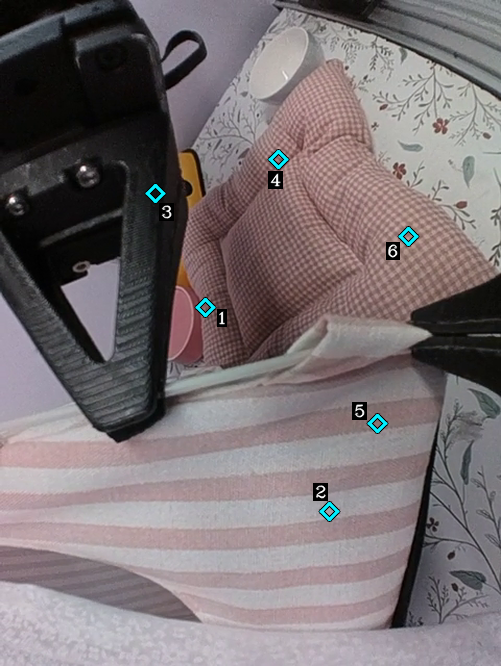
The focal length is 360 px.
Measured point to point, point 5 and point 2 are 30 millimeters apart.
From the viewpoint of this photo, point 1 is 458 millimeters away.
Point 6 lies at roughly 231 millimeters from the camera.
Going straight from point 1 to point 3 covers 382 millimeters.
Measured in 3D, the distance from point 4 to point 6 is 215 millimeters.
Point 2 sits 93 millimeters from the camera.
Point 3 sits 78 millimeters from the camera.
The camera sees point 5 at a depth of 100 millimeters.
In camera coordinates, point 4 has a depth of 380 millimeters.
